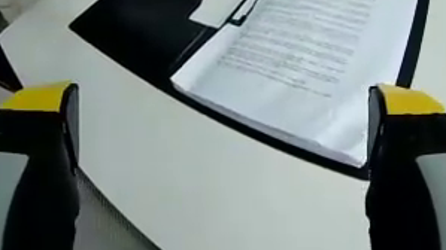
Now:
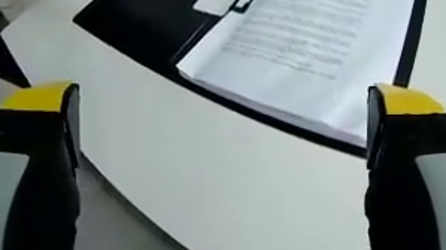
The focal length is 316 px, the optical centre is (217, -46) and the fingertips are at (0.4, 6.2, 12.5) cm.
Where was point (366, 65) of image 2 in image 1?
[363, 81]
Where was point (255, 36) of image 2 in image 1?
[251, 50]
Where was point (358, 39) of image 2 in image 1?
[355, 56]
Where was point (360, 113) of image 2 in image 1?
[355, 130]
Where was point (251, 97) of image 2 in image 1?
[246, 113]
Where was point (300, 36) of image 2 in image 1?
[296, 52]
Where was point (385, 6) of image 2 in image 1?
[384, 21]
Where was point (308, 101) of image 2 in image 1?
[302, 120]
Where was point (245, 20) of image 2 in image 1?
[241, 33]
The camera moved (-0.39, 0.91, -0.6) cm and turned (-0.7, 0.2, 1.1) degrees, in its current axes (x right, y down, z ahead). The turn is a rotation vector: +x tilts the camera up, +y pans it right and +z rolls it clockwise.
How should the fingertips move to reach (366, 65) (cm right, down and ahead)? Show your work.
Same point in image 1: (363, 81)
Lens distortion: too large to triangulate
Estimated depth: about 25.9 cm
Right of the camera: about 13.9 cm
Down from the camera: about 10.4 cm
Offset = (right, down, depth) - fingertips = (13.9, 10.4, 25.9) - (0.4, 6.2, 12.5) = (13.5, 4.2, 13.4) cm
Would the fingertips close on that exact spot? no
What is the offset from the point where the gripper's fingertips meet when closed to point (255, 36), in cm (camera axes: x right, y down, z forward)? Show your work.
Same point in image 1: (251, 50)
Lens distortion: small
Without the rotation = (251, 50) rotated by (0.7, -0.2, -1.1) degrees = (252, 45)
Shift in y = 45 - 36 = 9 px, too small to triangulate
Estimated depth: about 34.1 cm
Right of the camera: about 4.2 cm
Down from the camera: about 9.1 cm
Offset = (right, down, depth) - fingertips = (4.2, 9.1, 34.1) - (0.4, 6.2, 12.5) = (3.8, 2.9, 21.6) cm
Would the fingertips close on that exact spot? no
